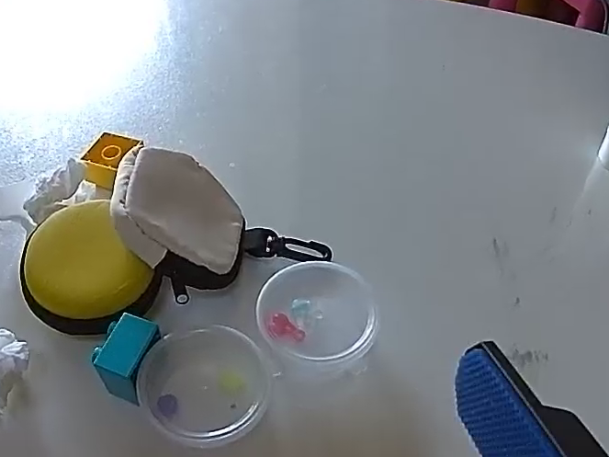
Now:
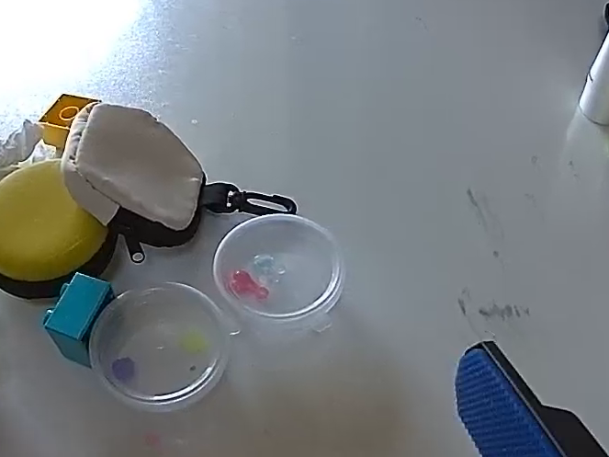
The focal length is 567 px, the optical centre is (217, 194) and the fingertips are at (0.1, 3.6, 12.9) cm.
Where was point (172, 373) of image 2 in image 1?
[215, 411]
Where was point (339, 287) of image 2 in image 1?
[374, 333]
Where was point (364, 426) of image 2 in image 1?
out of view
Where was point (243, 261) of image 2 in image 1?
[282, 305]
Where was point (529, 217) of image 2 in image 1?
[549, 265]
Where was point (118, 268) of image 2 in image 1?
[161, 309]
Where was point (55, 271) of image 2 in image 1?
[103, 310]
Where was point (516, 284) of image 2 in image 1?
[536, 331]
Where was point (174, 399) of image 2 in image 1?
[218, 436]
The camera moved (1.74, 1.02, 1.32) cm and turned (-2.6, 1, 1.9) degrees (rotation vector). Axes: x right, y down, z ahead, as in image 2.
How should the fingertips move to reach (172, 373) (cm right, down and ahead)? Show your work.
In image 1: (215, 411)
Lens distortion: small
Corrected for the turn = (215, 411) rotated by (2.6, -1, -1.9) degrees = (212, 382)
Parallax in x = 212 - 172 = 40 px
Pixels from centre = 212 - 217 = -5 px
Depth = (focal length × move right - pixels from centre × move ahead) / parallax = (567 × 1.74 - (-5) × 1.32) / 40 = (986.58 - (-6.6)) / 40 = 993.18 / 40 = 24.8 cm
Right of the camera ≈ -2.1 cm
Down from the camera ≈ 8.2 cm
From the fingertips = (right, down, depth) - fingertips = (-2.1, 8.2, 24.8) - (0.1, 3.6, 12.9) = (-2.2, 4.6, 11.9) cm
Between the fingers? no
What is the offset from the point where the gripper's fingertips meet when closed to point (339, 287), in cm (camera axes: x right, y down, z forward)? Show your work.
In image 1: (374, 333)
Lens distortion: too large to triangulate
Estimated depth ≈ 25.4 cm
Right of the camera ≈ 5.6 cm
Down from the camera ≈ 4.3 cm
From the fingertips = (right, down, depth) - fingertips = (5.6, 4.3, 25.4) - (0.1, 3.6, 12.9) = (5.5, 0.7, 12.5) cm
Between the fingers? no
